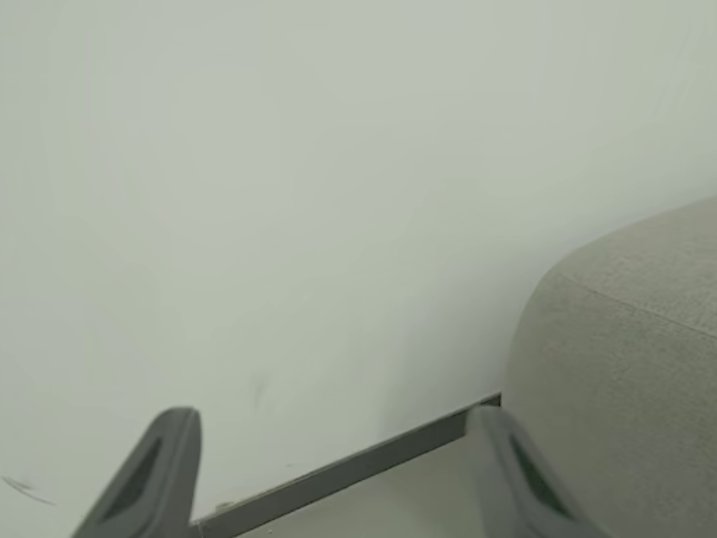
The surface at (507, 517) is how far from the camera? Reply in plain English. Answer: Somewhere near 0.083 meters.
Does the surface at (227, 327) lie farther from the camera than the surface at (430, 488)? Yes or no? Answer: No.
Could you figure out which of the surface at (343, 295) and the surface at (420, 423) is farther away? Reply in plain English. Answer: The surface at (420, 423), by depth.
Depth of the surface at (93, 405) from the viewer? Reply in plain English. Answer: It's 0.708 meters away.
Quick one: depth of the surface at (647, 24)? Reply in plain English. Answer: Estimated at 0.916 meters.
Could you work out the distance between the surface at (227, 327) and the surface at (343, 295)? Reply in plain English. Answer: Just about 0.149 meters.
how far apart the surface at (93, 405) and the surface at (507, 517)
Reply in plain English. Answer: roughly 0.706 meters
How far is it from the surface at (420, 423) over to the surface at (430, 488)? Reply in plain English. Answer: approx 0.095 meters
